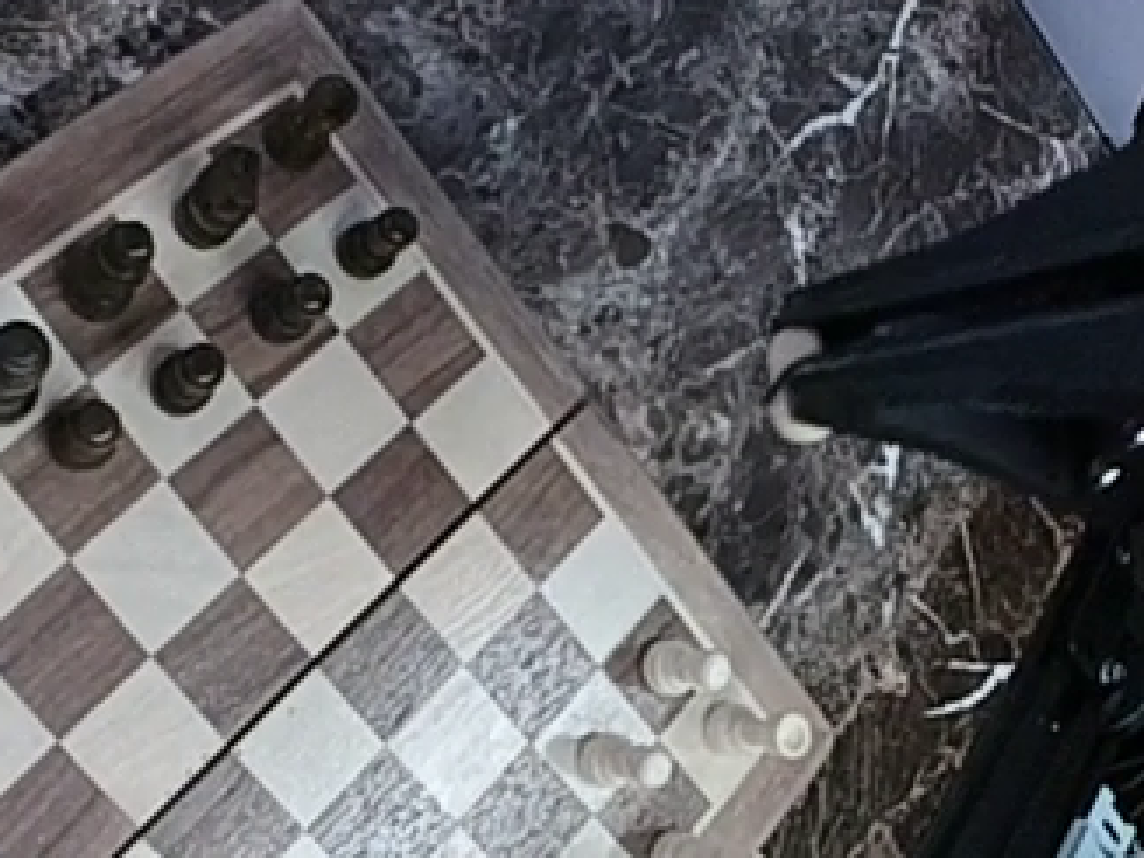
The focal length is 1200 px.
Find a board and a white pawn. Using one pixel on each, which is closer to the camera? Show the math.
Board: pixel (260, 691), depth ≈ 27.8 cm
White pawn: pixel (673, 667), depth ≈ 34.0 cm
Depths: 27.8 < 34.0
Closer: board
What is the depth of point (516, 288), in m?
0.34
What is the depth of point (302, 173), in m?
0.31
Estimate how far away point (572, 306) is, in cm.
37.9
